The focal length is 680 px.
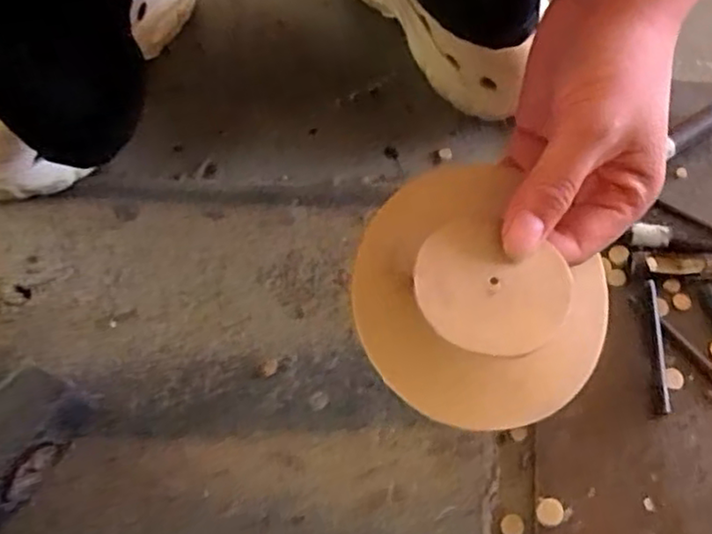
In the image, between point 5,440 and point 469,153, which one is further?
point 469,153

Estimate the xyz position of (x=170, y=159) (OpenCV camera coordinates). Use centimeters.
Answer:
(-13.6, -8.2, 52.2)

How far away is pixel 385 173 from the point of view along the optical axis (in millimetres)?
503

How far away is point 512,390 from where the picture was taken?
26.9 centimetres

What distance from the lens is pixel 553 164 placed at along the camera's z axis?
9.76 inches

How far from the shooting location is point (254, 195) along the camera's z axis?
19.65 inches

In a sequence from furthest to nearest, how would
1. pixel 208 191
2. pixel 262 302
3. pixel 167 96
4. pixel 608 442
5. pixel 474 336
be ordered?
pixel 167 96 > pixel 208 191 > pixel 262 302 > pixel 608 442 > pixel 474 336

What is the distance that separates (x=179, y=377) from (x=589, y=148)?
0.294m

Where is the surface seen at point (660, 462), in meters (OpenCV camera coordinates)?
(0.171, 0.109, 0.371)

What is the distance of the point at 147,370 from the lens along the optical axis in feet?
1.439

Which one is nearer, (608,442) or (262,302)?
(608,442)

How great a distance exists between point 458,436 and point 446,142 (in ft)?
0.736

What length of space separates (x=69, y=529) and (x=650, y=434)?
1.055ft

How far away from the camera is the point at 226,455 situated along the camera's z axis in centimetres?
41.1

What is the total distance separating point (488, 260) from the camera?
0.251m

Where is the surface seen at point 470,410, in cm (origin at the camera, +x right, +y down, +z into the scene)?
(4.6, 5.6, 26.8)

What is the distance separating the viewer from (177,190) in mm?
505

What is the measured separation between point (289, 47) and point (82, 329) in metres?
0.281

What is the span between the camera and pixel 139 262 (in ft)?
1.549

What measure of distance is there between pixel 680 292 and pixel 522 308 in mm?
231

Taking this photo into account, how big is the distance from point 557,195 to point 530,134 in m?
0.064

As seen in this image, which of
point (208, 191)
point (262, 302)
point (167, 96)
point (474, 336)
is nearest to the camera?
point (474, 336)

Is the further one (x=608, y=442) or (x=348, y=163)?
(x=348, y=163)
